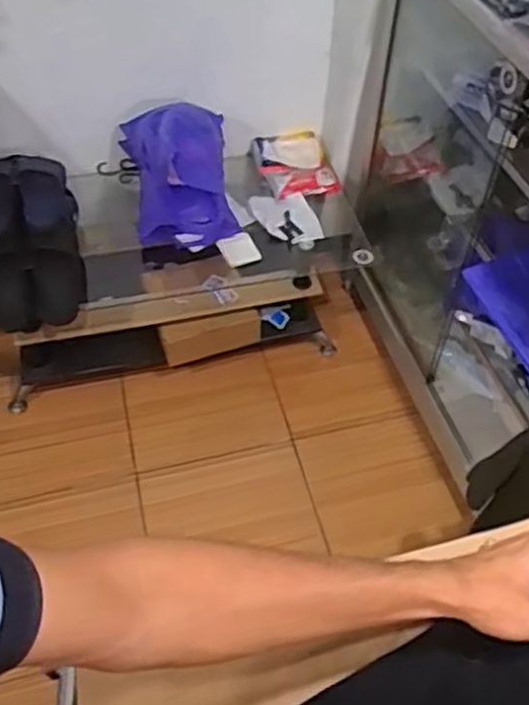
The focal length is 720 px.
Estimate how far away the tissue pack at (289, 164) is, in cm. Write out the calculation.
Edges: (252, 142), (340, 189)
True size ≈ 26.9 cm
Size in pixels = √((340 - 252)² + (189 - 142)²) = 100 px
Distance = focal length · true size / size in pixels = 720 · 26.9 / 100 = 193.7 cm
